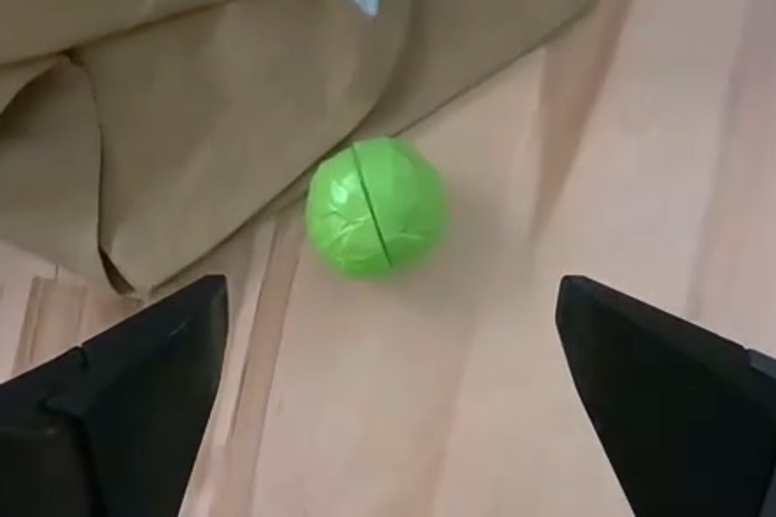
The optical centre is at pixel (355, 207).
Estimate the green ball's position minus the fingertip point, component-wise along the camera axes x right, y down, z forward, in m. (-0.003, -0.017, 0.087)
